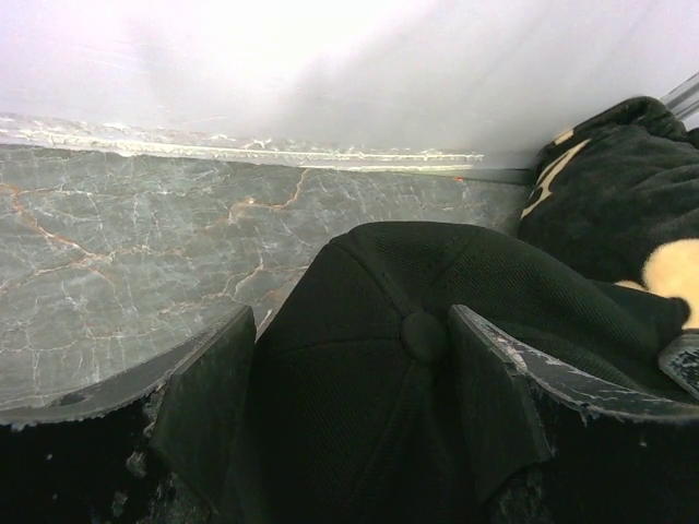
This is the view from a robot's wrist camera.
Compute the depth of the black hat at x=391, y=412 in camera coordinates. (in centimetres)
I'd estimate 12.5 centimeters.
Is the gripper more to the left than the black hat at x=391, y=412 is?
Yes.
